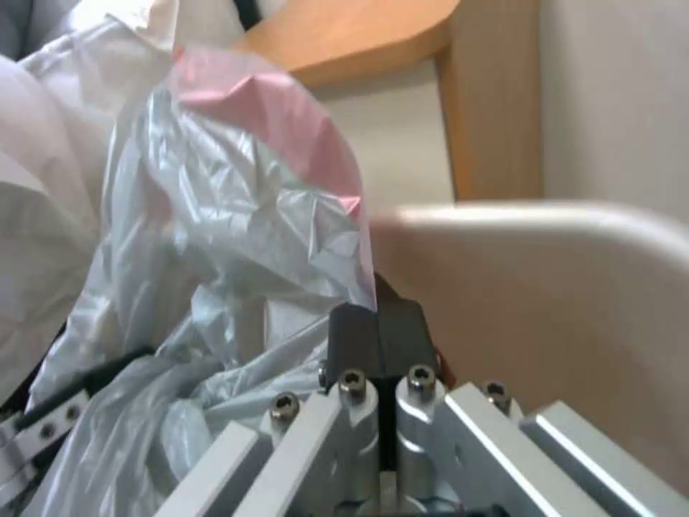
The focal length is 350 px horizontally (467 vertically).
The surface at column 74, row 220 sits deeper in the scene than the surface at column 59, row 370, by 175 millimeters.
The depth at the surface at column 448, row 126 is 254 millimeters.
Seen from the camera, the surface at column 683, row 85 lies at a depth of 431 millimeters.
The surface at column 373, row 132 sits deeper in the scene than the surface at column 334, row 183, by 138 millimeters.
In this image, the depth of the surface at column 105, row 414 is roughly 154 millimeters.
